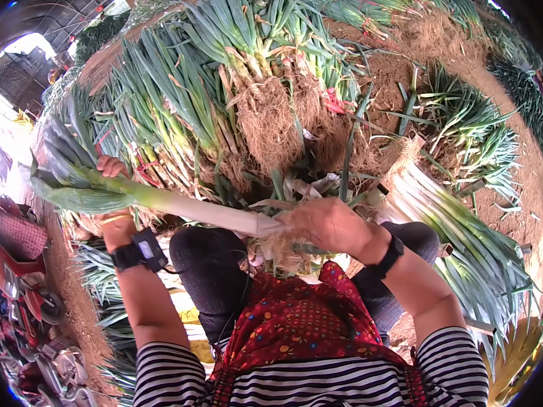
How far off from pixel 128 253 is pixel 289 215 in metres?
0.252

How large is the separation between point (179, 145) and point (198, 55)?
41.0 centimetres

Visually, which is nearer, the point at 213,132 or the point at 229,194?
the point at 213,132

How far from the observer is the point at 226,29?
530 mm

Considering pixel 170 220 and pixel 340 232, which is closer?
pixel 340 232

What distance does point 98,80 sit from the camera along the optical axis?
1.773m

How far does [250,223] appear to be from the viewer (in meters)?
0.287

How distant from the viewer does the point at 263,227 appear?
28.7 centimetres

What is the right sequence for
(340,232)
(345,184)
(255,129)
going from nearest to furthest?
1. (340,232)
2. (255,129)
3. (345,184)

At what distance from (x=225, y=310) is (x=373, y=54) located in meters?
1.683

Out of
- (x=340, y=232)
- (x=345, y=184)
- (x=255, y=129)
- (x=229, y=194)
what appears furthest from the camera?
(x=229, y=194)

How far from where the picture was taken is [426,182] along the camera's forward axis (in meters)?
0.598

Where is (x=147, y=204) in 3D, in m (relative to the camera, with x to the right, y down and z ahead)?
(-0.179, 0.003, 0.263)

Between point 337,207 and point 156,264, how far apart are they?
27.6 centimetres

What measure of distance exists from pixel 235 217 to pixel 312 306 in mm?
249

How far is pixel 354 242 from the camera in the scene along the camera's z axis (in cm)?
26.7

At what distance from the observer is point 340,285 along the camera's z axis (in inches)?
18.65

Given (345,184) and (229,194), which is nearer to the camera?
(345,184)

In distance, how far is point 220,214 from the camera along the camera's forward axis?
0.933 ft

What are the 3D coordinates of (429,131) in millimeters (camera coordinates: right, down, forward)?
(897, -398, 867)

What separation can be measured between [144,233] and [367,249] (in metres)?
0.327

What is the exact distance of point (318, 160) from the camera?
2.531ft

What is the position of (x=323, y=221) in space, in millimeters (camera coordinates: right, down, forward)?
(66, 23, 259)
